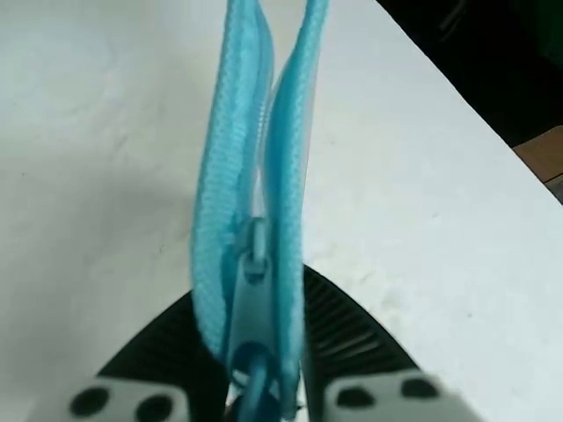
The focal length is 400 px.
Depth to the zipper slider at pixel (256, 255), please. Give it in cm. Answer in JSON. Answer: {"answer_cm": 10.9}
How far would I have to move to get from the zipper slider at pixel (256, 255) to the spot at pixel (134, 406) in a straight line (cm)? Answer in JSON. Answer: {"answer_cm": 4.6}
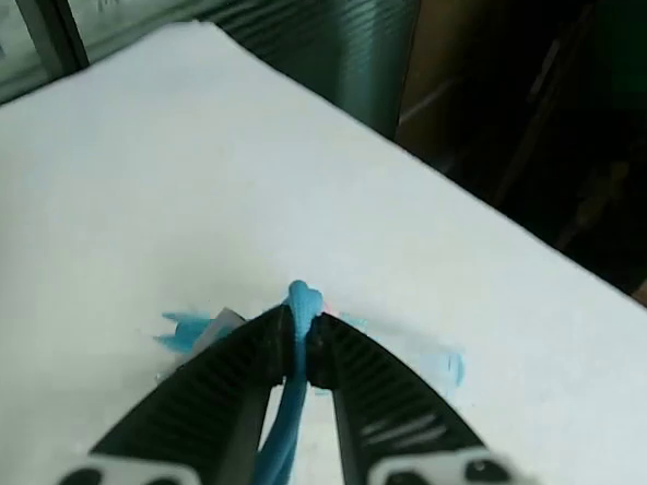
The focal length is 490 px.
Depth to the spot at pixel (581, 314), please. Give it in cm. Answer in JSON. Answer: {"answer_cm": 45.0}
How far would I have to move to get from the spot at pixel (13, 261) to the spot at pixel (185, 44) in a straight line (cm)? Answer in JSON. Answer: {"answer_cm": 34.9}
